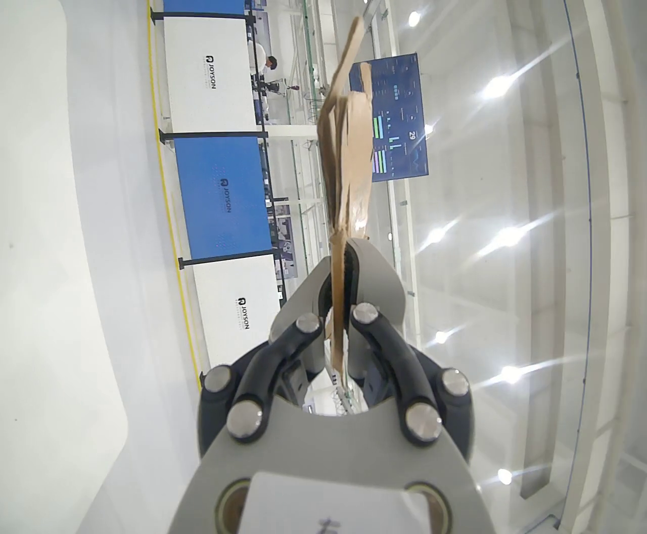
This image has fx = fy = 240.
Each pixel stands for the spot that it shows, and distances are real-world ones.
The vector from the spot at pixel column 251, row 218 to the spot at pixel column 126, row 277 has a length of 1.56 metres.
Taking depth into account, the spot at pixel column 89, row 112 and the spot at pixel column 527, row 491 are 8.07 metres apart.
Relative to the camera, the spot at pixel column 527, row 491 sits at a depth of 4.04 metres.
